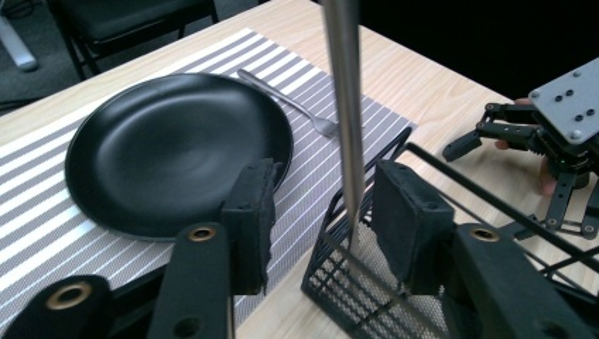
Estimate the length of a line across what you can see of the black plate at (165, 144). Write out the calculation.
True size ≈ 20.6 cm
Edge pixels: (73, 196), (280, 109)
Apparent size = sqrt((280 - 73)^2 + (196 - 109)^2) = 225 px
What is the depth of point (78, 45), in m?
0.824
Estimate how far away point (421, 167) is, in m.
0.334
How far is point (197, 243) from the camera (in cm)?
6.7
